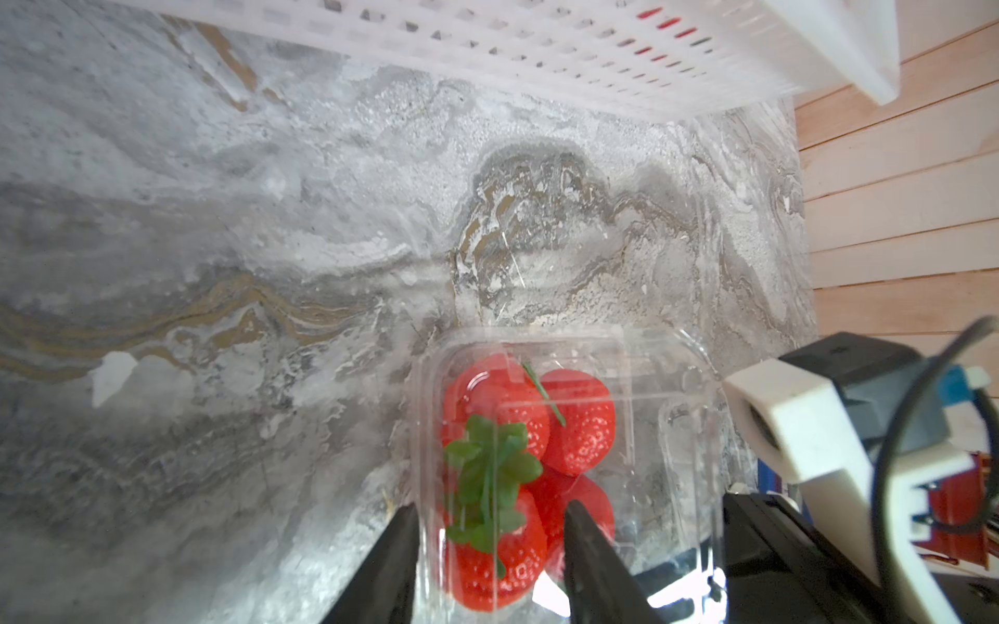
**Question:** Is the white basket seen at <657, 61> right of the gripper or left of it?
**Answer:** right

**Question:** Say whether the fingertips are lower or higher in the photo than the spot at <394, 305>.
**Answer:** lower

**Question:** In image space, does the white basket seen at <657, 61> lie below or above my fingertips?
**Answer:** above

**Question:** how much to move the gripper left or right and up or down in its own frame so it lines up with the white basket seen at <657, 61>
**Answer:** 2.4 in to the right, 4.3 in up

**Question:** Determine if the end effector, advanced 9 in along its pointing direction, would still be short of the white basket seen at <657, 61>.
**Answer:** no

